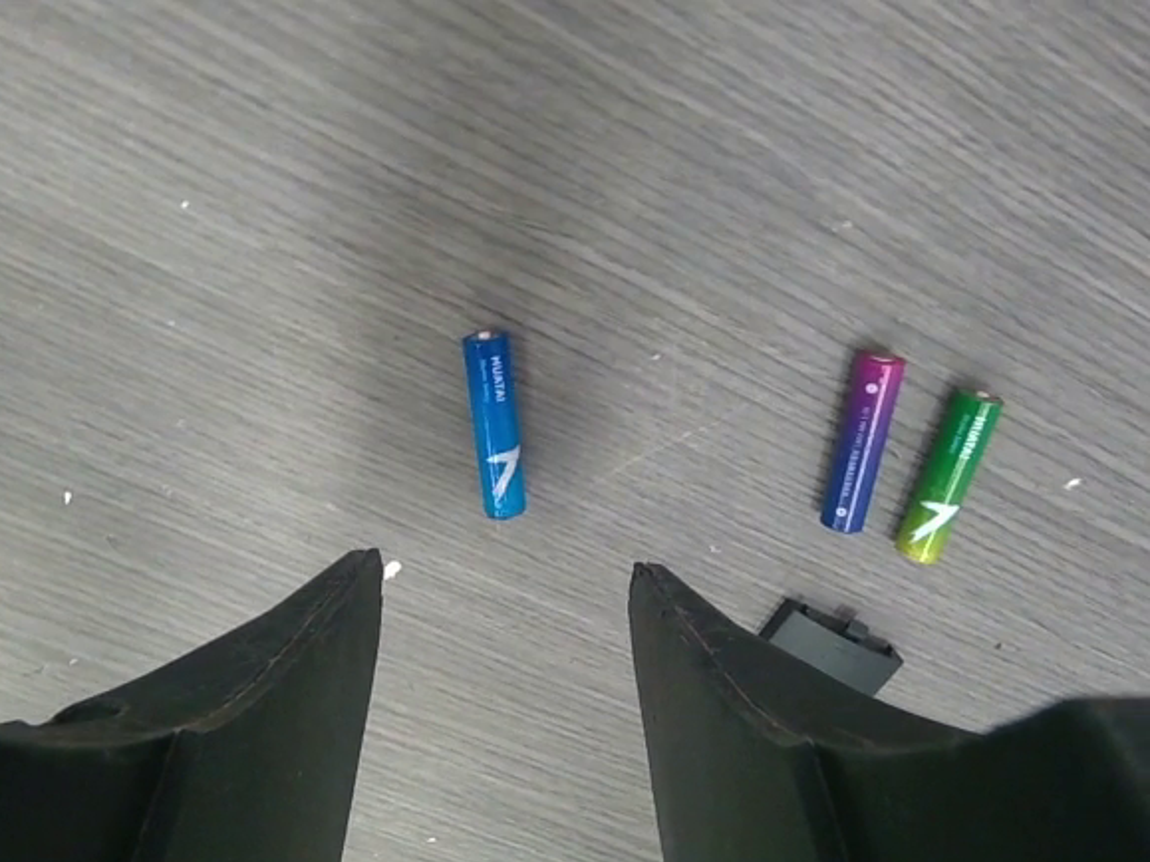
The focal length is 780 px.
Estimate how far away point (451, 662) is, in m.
0.211
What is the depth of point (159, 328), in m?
0.171
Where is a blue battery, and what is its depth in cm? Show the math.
Position in the image: (485, 348)
Opposite edges: (483, 330), (507, 517)
Apparent size = √((507 − 483)² + (517 − 330)²) = 189 px
Real size ≈ 4.3 cm
Distance = focal length × real size / apparent size = 780 × 4.3 / 189 = 17.7 cm
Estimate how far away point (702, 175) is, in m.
0.162
